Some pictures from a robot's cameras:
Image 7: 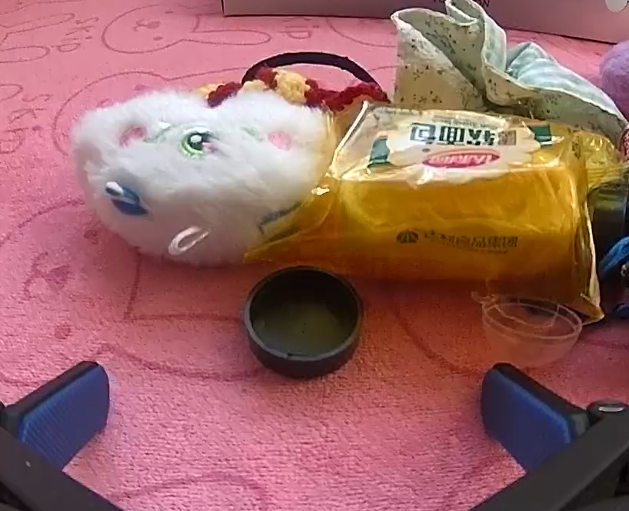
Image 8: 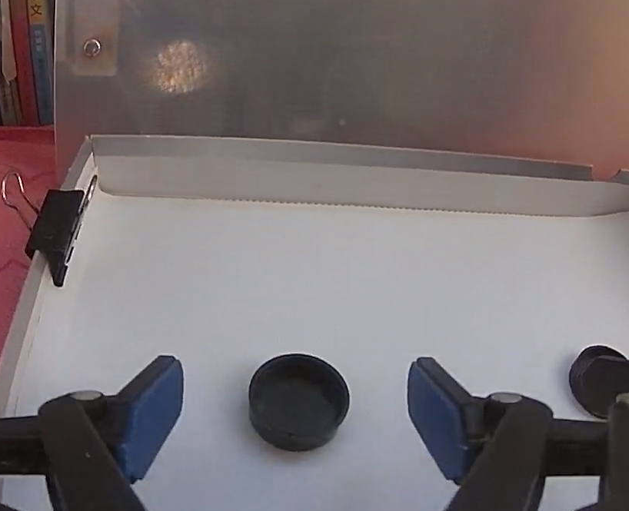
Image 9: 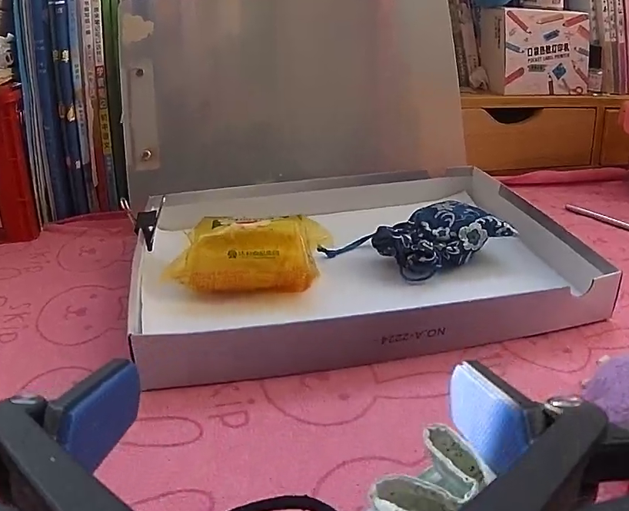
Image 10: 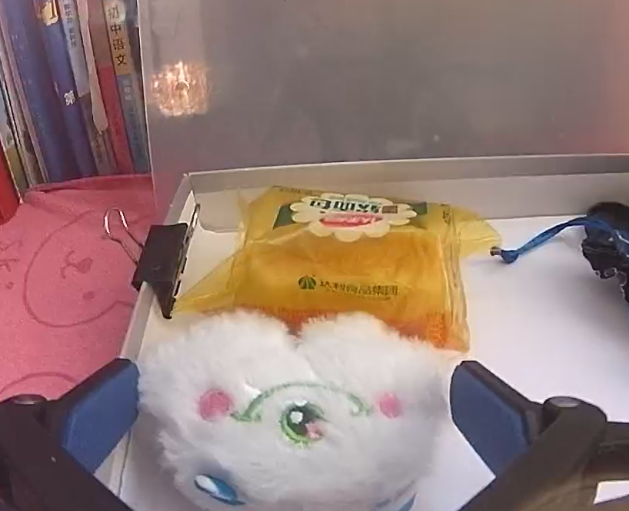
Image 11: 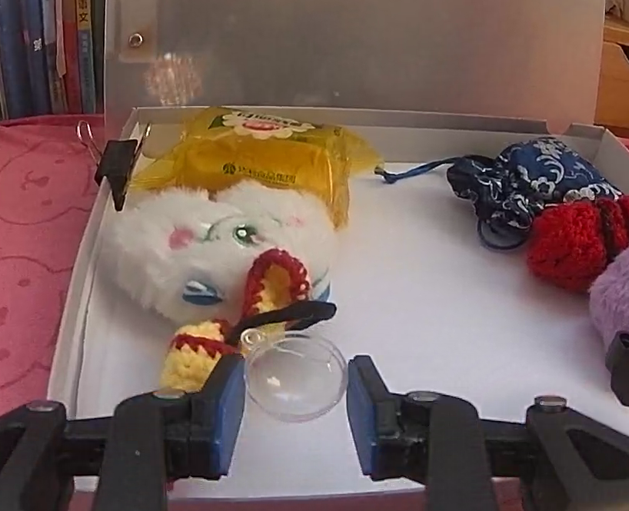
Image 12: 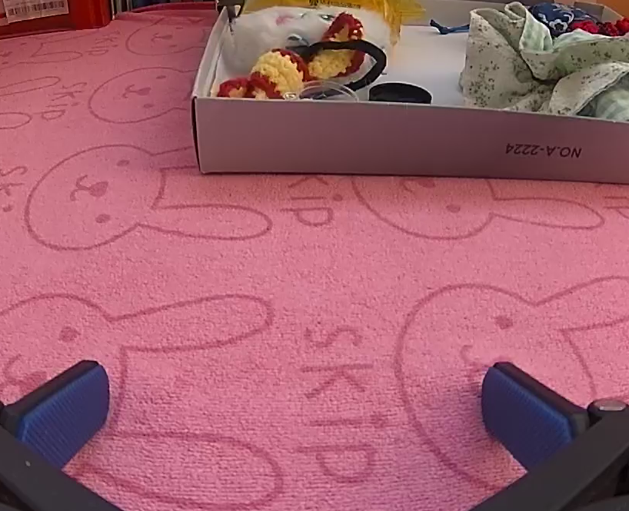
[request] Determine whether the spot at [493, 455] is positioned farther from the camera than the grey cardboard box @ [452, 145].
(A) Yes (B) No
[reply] (B) No
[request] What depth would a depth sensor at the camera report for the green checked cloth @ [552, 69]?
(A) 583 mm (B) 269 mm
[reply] (B) 269 mm
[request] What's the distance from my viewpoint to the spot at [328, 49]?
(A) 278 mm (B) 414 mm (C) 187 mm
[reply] (A) 278 mm
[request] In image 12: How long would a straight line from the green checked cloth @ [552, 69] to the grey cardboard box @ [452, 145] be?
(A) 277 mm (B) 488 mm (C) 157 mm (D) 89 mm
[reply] (D) 89 mm
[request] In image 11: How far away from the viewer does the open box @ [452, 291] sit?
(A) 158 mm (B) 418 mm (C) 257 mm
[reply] (C) 257 mm
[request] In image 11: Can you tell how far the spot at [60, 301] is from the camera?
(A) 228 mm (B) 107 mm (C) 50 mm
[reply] (A) 228 mm
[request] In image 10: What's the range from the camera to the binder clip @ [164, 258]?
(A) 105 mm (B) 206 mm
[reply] (B) 206 mm
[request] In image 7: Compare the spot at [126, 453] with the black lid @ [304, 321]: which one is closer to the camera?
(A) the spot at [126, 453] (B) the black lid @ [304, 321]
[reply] (A) the spot at [126, 453]
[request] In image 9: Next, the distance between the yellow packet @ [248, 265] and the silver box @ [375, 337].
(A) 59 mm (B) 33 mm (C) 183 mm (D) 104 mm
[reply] (D) 104 mm
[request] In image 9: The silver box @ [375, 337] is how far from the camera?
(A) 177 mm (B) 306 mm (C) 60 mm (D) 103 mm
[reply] (B) 306 mm
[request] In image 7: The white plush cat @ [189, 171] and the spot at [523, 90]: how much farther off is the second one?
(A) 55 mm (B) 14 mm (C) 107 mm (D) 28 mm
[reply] (D) 28 mm
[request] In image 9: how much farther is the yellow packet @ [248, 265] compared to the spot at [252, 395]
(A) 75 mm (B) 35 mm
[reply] (A) 75 mm
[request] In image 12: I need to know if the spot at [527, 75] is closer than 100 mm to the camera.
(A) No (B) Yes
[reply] (A) No
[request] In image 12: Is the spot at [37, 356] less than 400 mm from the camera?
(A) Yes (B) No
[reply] (A) Yes
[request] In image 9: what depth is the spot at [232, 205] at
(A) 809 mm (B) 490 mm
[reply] (B) 490 mm
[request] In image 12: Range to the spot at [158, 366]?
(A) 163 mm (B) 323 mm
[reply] (A) 163 mm
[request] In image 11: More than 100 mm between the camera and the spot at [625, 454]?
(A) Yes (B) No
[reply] (B) No
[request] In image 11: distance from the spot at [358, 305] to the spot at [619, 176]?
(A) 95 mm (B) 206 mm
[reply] (B) 206 mm
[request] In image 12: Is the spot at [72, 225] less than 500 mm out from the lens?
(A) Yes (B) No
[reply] (A) Yes
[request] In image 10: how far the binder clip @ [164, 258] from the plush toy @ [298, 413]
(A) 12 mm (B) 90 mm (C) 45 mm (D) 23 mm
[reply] (B) 90 mm
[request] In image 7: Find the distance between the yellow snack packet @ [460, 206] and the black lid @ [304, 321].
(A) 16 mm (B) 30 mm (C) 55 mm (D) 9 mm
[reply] (C) 55 mm
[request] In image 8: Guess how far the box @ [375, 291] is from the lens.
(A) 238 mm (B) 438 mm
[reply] (A) 238 mm
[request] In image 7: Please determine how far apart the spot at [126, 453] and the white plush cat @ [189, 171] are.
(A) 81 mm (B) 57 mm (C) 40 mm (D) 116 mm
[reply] (A) 81 mm
